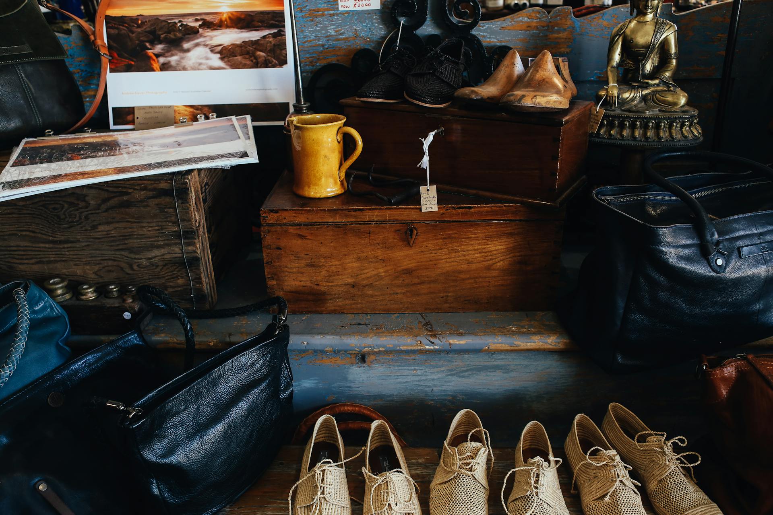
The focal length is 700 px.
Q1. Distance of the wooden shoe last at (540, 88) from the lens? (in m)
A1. 1.152 m

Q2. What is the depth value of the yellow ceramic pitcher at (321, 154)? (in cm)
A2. 121.5 cm

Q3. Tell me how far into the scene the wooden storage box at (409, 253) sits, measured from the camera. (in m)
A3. 1.214 m

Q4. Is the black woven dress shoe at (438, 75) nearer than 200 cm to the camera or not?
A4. Yes

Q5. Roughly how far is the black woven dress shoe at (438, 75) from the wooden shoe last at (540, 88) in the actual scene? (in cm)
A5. 18.8 cm

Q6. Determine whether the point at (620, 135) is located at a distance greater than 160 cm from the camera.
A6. No

